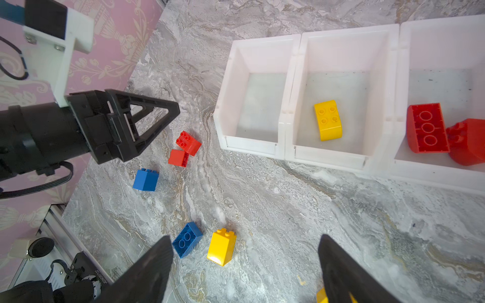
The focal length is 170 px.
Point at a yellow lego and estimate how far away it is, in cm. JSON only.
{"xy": [223, 242], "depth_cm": 27.6}
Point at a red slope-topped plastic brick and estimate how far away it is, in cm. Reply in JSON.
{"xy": [425, 124], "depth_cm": 23.0}
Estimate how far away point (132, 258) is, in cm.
36.7
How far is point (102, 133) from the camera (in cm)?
17.3
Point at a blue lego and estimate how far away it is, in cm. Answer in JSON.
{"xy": [189, 236], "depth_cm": 32.1}
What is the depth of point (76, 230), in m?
0.449
